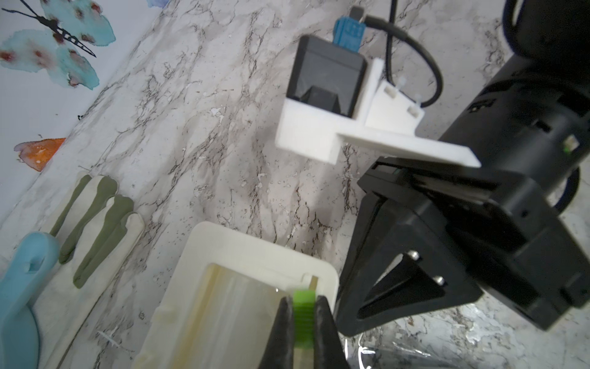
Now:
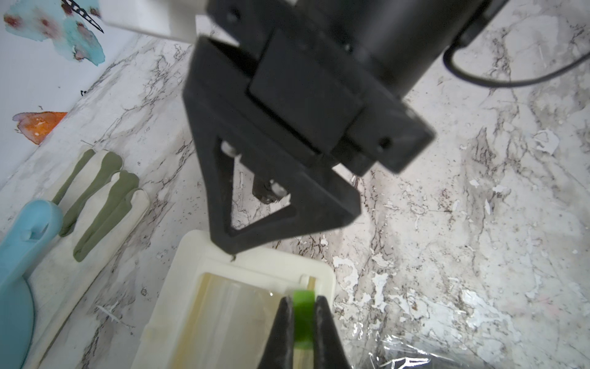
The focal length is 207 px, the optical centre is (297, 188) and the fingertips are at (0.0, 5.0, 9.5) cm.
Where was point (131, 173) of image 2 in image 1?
[125, 197]
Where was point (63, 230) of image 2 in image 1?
[63, 257]
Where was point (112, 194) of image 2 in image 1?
[107, 219]
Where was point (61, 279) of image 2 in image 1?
[63, 307]
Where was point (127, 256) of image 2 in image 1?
[125, 280]
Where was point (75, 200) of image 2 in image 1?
[73, 227]
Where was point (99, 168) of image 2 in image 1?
[95, 193]
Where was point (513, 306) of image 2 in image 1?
[515, 317]
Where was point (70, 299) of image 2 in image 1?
[71, 326]
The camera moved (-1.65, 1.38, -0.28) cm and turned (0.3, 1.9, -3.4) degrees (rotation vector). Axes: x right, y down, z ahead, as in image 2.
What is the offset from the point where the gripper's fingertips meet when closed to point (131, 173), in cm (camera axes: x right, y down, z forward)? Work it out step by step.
Match in image 1: (125, 197)
Lens distortion: small
Corrected for the turn = (125, 197) rotated by (-0.3, -1.9, 3.4) degrees = (113, 188)
Shift in x = 113 - 131 = -18 px
Pixels from centre = 113 - 297 = -184 px
Depth = (focal length × move right - pixels from centre × move ahead) / shift = (207 × (-1.65) - (-184) × (-0.28)) / (-18) = (-341.55 - 51.52) / (-18) = -393.07 / (-18) = 21.8 cm
Right of the camera ≈ -17.6 cm
Down from the camera ≈ -1.5 cm
From the fingertips = (right, down, depth) - fingertips = (-17.6, -1.5, 21.8) - (0.0, 5.0, 9.5) = (-17.6, -6.5, 12.3) cm
If I closed now, would that point be between the fingertips? no
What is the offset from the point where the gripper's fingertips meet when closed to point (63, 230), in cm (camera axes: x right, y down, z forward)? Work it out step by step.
Match in image 1: (63, 257)
Lens distortion: small
Corrected for the turn = (63, 257) rotated by (-0.3, -1.9, 3.4) degrees = (42, 246)
Shift in x = 42 - 63 = -21 px
Pixels from centre = 42 - 297 = -255 px
Depth = (focal length × move right - pixels from centre × move ahead) / shift = (207 × (-1.65) - (-255) × (-0.28)) / (-21) = (-341.55 - 71.4) / (-21) = -412.95 / (-21) = 19.7 cm
Right of the camera ≈ -22.4 cm
Down from the camera ≈ 3.7 cm
From the fingertips = (right, down, depth) - fingertips = (-22.4, 3.7, 19.7) - (0.0, 5.0, 9.5) = (-22.4, -1.3, 10.2) cm
If I closed now, would that point be between the fingertips? no
